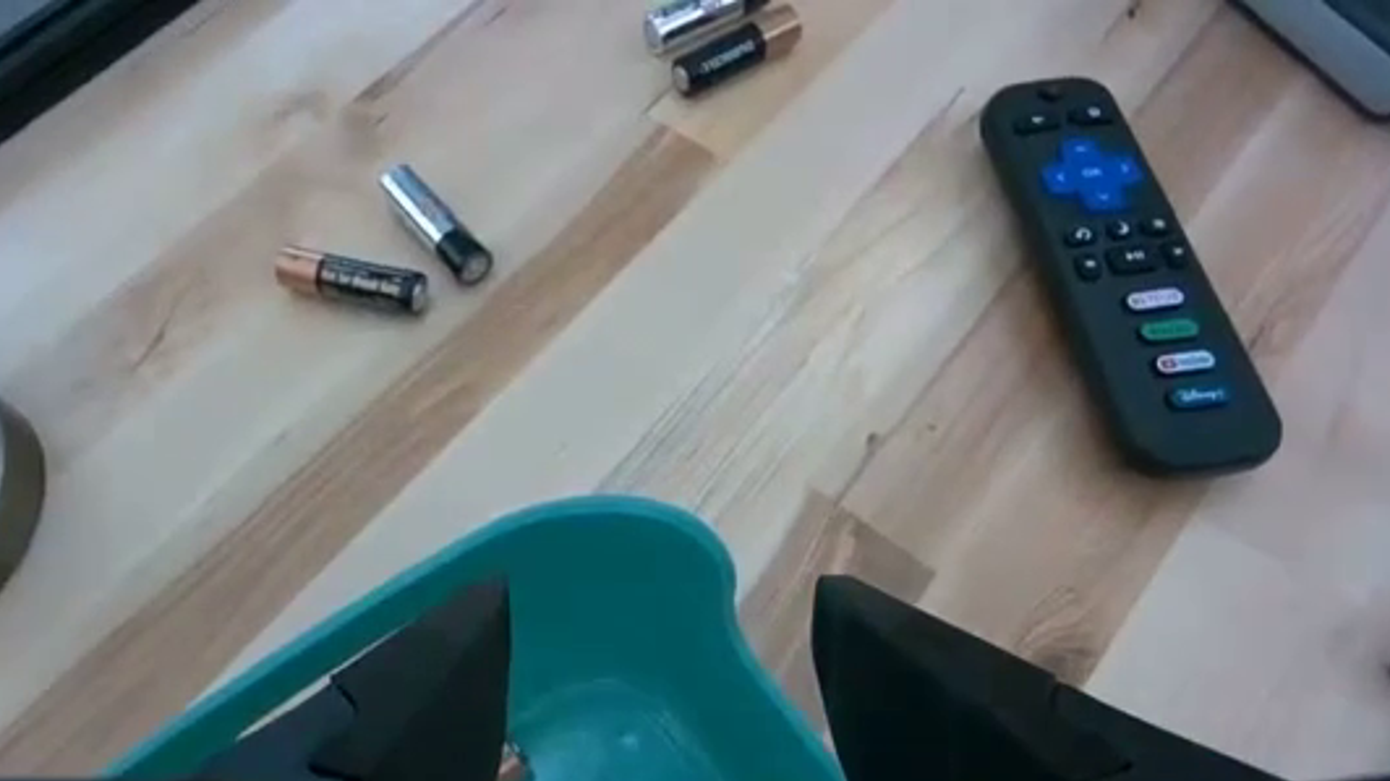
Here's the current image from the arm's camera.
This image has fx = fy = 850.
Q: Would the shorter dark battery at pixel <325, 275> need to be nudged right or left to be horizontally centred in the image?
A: right
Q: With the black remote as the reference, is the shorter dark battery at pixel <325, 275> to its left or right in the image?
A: left
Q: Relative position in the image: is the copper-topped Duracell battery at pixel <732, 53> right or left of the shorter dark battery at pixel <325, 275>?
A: right
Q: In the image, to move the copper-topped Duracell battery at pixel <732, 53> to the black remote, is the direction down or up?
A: down
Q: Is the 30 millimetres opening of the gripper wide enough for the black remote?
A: no
